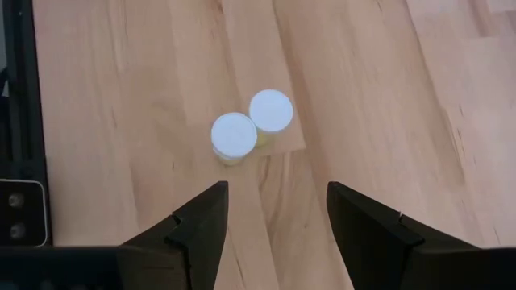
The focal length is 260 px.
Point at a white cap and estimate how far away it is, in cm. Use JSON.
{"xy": [271, 109], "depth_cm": 15.6}
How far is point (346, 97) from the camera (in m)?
0.236
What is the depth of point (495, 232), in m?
0.231
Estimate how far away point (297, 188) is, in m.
0.214
